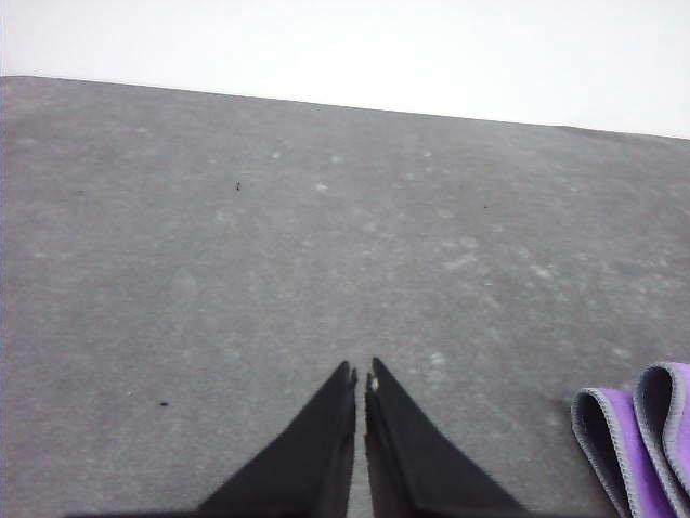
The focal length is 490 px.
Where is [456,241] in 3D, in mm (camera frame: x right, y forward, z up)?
(96, 422, 15)

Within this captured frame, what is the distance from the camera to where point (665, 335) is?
34.2 cm

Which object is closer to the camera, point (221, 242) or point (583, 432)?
point (583, 432)

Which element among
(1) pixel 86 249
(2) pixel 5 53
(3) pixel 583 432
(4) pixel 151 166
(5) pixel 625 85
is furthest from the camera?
(5) pixel 625 85

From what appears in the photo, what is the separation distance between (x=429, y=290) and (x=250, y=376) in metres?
0.15

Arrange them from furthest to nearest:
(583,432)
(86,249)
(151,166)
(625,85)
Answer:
(625,85), (151,166), (86,249), (583,432)

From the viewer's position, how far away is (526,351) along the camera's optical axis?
312mm

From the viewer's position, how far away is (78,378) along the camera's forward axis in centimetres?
25.8

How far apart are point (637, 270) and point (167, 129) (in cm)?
49.8

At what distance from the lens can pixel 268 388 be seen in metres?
0.27

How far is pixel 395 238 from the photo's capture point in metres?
0.41

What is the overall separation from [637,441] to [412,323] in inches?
5.46

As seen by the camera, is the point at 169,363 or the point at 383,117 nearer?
the point at 169,363

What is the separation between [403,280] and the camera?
364 millimetres

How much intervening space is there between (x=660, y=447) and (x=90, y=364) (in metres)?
0.29

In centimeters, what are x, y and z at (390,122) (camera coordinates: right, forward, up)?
(6.3, 68.4, 18.9)

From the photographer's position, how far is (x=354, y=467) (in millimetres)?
230

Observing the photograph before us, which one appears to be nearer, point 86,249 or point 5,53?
point 86,249

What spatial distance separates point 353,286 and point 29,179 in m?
0.30

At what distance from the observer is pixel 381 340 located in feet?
1.00

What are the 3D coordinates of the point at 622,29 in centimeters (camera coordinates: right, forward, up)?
(39.4, 69.0, 32.6)

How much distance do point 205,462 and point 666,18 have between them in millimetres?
817

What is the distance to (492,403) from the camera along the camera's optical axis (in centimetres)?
27.2
